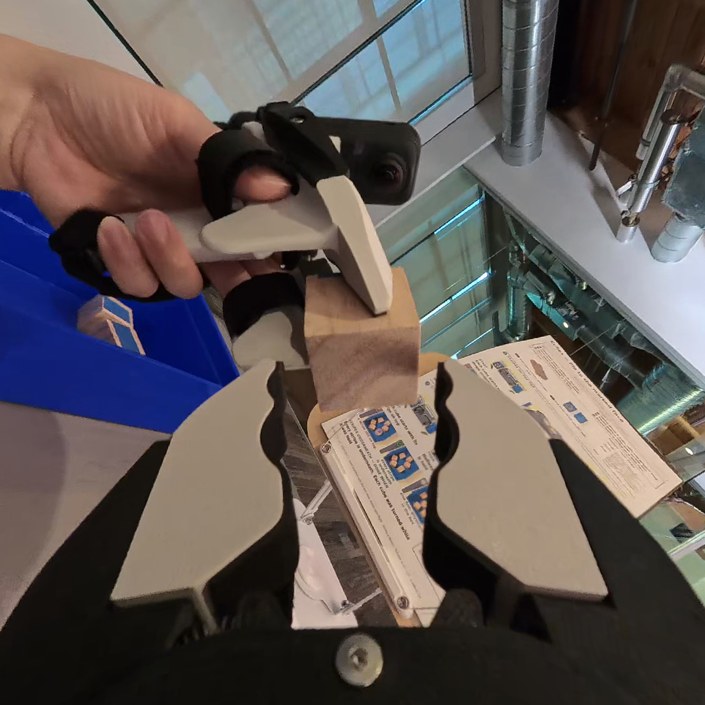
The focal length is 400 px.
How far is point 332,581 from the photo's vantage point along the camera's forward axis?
0.564 metres

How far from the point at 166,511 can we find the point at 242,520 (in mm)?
15

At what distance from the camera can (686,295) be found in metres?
2.511

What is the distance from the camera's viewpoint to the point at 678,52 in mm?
2503

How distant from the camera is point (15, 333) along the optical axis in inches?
10.78

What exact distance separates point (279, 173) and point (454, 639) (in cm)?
16.1

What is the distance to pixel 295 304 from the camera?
0.668 ft

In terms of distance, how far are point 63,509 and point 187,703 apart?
0.345 m

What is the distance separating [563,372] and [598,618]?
0.626 meters

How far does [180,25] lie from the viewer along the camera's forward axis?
93.60 inches

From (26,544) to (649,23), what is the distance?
3754mm

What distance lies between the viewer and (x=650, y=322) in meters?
2.527

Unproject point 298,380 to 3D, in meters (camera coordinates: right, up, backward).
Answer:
(-0.511, -0.273, -3.747)

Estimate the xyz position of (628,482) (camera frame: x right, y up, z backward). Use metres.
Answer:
(0.355, -0.168, -0.488)

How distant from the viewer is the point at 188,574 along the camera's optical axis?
0.204ft

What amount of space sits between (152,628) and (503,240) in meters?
5.322

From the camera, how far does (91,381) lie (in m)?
0.343

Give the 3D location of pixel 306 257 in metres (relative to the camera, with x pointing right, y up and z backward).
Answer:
(-0.023, 0.048, -0.210)
